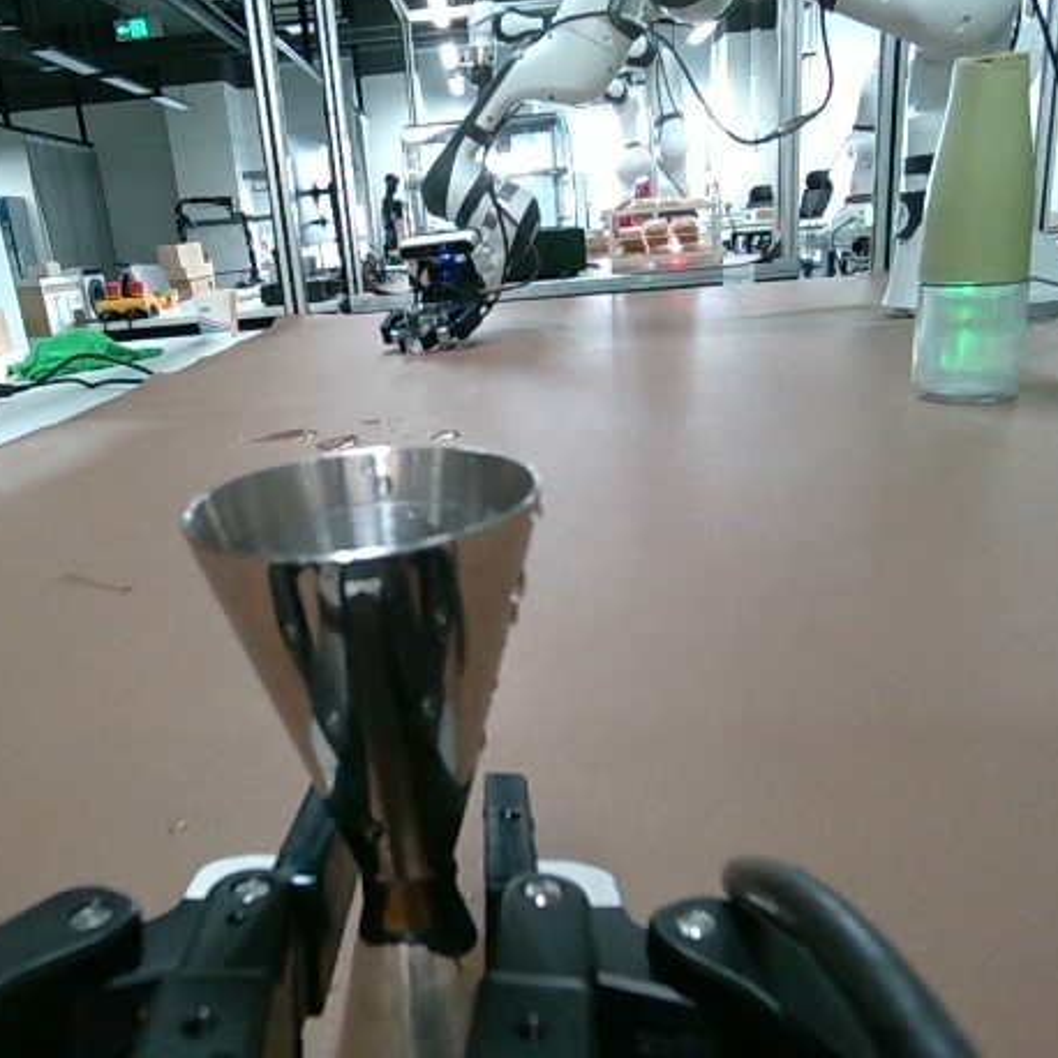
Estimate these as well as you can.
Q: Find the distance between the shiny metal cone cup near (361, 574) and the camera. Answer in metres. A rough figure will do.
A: 0.10
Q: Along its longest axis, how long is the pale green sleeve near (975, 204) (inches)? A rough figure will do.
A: 6
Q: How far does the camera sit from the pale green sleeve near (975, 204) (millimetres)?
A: 610
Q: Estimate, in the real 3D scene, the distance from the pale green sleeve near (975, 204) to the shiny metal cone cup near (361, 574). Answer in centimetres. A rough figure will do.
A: 66
